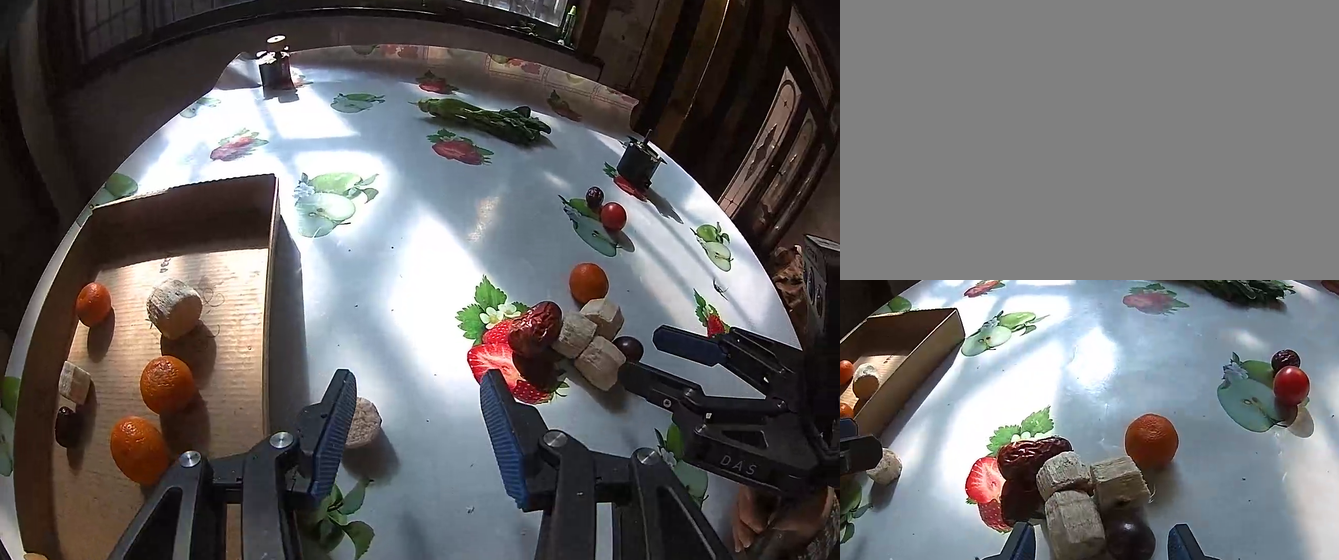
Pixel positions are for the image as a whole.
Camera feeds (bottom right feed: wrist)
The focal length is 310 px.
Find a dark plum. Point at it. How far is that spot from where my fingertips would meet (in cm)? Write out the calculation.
Where the fingertips would meet: at (1102, 533), depth: about 12.9 cm
Dark plum: at (1130, 535), depth: about 13.6 cm
Forward = object depth - fingertip depth = 13.6 - 12.9 = 0.7 cm
Right of the fingertips: about 1.3 cm
Down from the fingertips: about 0.2 cm
Straight-line distance = sqrt(forward^2 + right^2 + down^2) = sqrt(0.7^2 + 1.3^2 + 0.2^2) = 1.5 cm
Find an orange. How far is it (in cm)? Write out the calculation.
Position in the image: (1151, 440)
Edge pixels: (1131, 422), (1171, 461)
Apparent span = sqrt((1171 - 1131)^2 + (461 - 422)^2) = 56 px
Actual span: about 3.2 cm
Depth = focal length * actual span / apparent span = 310 * 3.2 / 56 = 17.7 cm
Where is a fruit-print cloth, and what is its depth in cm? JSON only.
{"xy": [1280, 529], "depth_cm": 14.9}
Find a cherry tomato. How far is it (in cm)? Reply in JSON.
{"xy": [1291, 385], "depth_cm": 19.0}
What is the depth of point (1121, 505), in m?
0.15
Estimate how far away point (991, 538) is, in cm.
16.2
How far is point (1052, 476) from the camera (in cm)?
15.5
